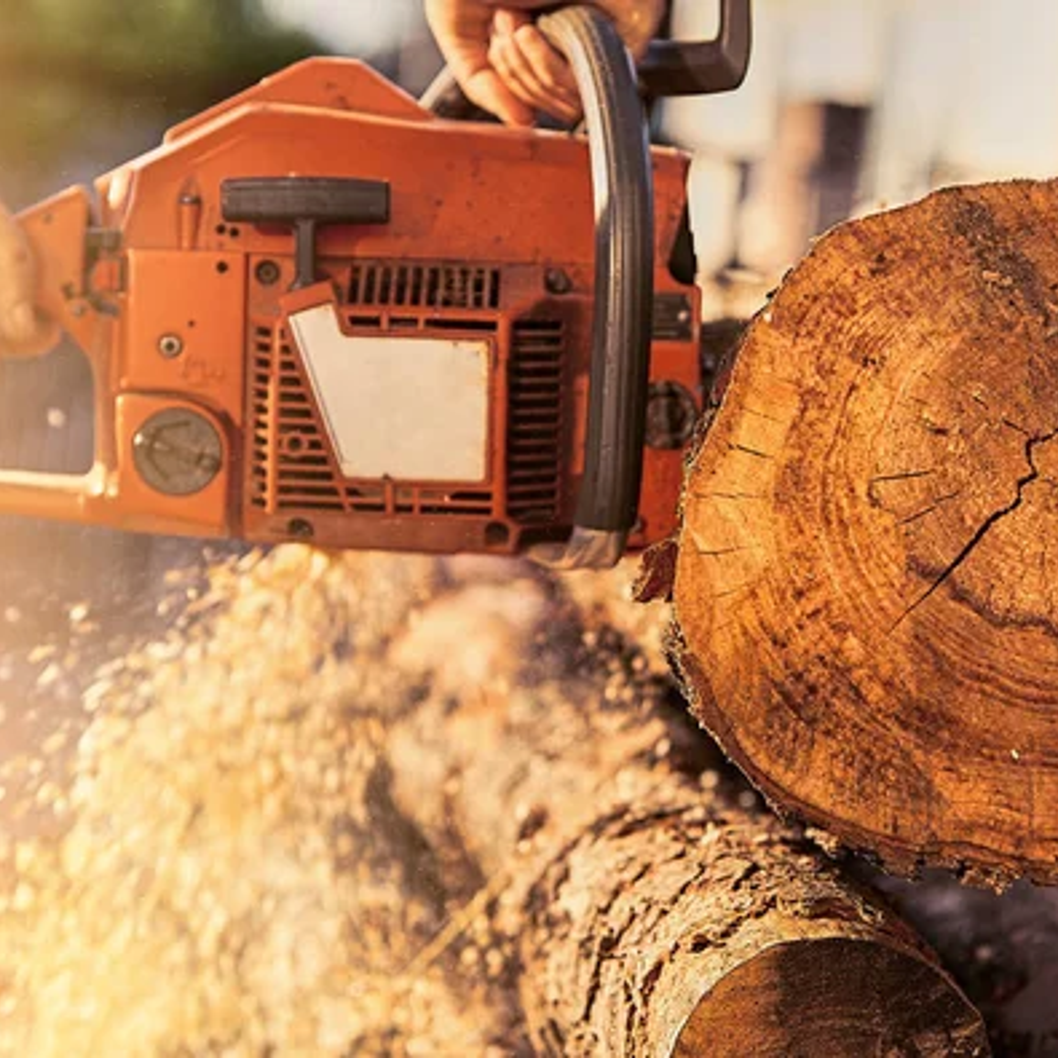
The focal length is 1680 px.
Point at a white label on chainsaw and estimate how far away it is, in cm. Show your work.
Position in the image: (400, 400)
Opposite edges: (290, 325), (488, 454)
Span in the image = sqrt((488 - 290)**2 + (454 - 325)**2) = 236 px
True span ~ 9.5 cm
Depth = focal length * true span / span in the image = 1680 * 9.5 / 236 = 67.6 cm
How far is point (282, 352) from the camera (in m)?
0.68
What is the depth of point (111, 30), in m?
0.89
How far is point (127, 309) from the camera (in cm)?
69.2
